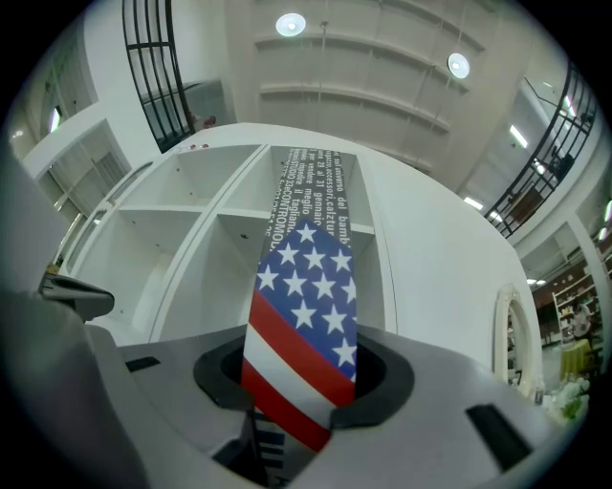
In this image, the depth of the point at <295, 201> is roughly 10cm.
For the point at <287, 180> versus the point at <206, 317>, closer to the camera is the point at <287, 180>.
Ranking the point at <176, 191> and the point at <297, 209> by depth, the farther comes out as the point at <176, 191>.
The point at <350, 193> lies at a distance from the point at <176, 191> of about 68cm.
